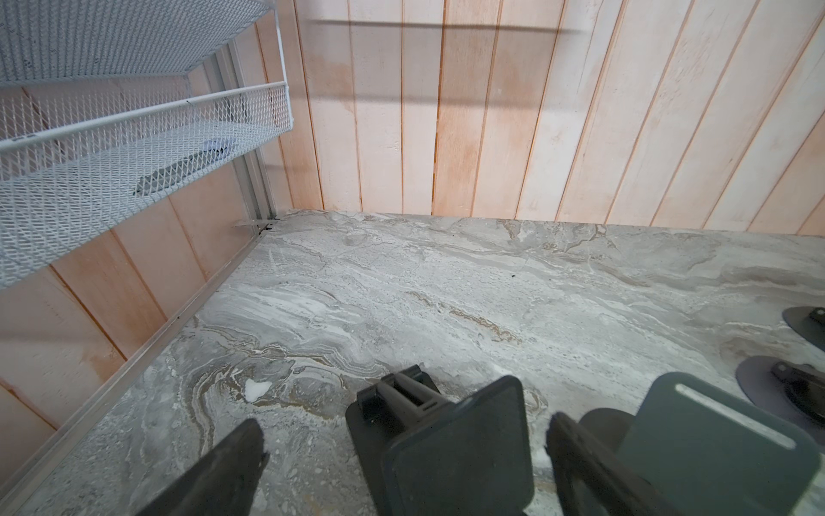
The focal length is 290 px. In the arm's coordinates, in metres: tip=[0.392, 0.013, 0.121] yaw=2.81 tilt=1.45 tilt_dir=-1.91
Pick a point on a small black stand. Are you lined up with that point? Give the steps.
Small black stand: at (445, 446)
Spot straight below the gripper: (405, 449)
Error right in the image ≈ 0.015 m
Error up in the image ≈ 0.005 m
Image right, in the arm's axes = (cos(yaw), sin(yaw)) = (cos(2.81), sin(2.81)) = (-0.946, 0.326)
Image up, in the arm's axes = (-sin(yaw), cos(yaw)) = (-0.326, -0.946)
Move = error right × image right + error up × image up = 0.015 × (-0.946, 0.326) + 0.005 × (-0.326, -0.946) = (-0.016, 0.000) m
Goal = tip + move = (0.392, 0.013) + (-0.016, 0.000) = (0.376, 0.013) m
Length of the move = √((-0.016)² + 0.000²) = 0.016 m
Lined up (within 0.02 m)? 0.016 < 0.02, so yes
